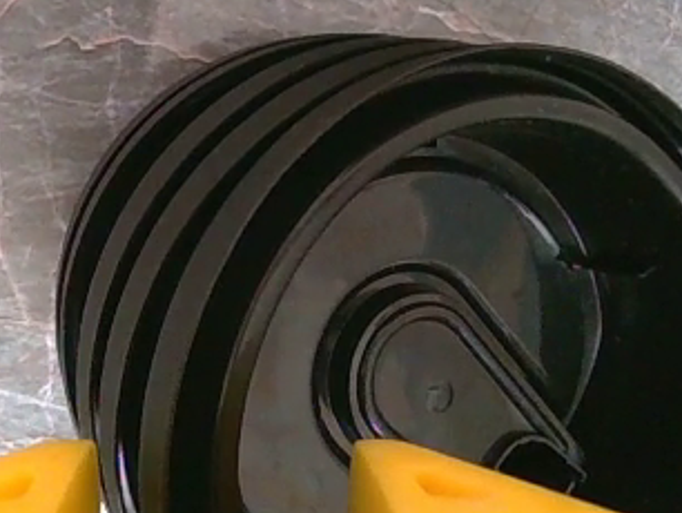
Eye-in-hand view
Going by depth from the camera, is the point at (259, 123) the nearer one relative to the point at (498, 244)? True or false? True.
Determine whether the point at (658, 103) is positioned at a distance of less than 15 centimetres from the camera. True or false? True.
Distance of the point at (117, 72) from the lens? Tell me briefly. The z-distance from the camera to the point at (117, 72) is 15.2 centimetres.
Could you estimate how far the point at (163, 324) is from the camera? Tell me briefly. Measured from the camera, the point at (163, 324) is 9.7 centimetres away.
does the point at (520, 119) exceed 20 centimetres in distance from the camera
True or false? False.
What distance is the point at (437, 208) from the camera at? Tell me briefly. The point at (437, 208) is at a depth of 12.7 centimetres.
